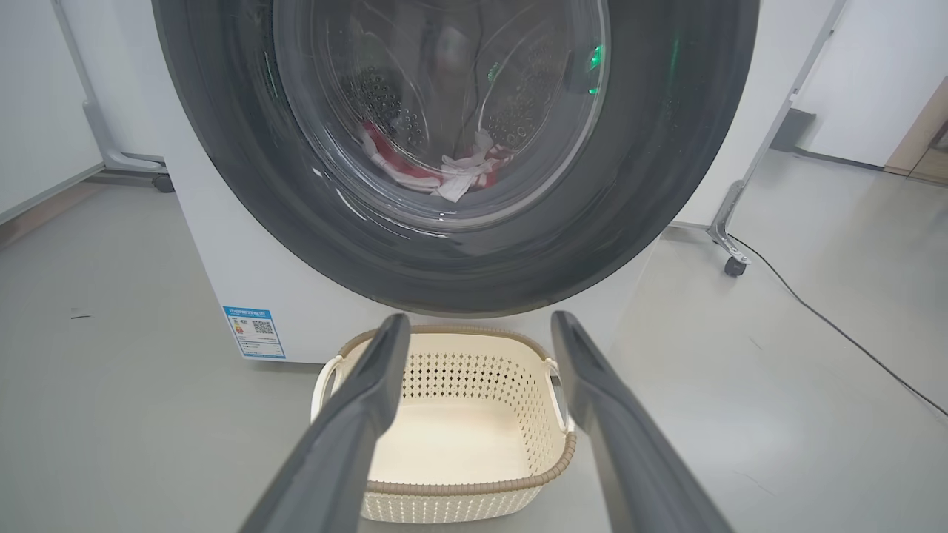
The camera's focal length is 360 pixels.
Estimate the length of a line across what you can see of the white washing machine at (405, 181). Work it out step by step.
Real size ~ 49.6 cm
Endpoints: (172, 181), (699, 181)
Apparent size = 699 - 172 = 527 px
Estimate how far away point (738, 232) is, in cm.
114.9
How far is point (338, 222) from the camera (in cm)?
37.7
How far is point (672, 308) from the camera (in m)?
0.821
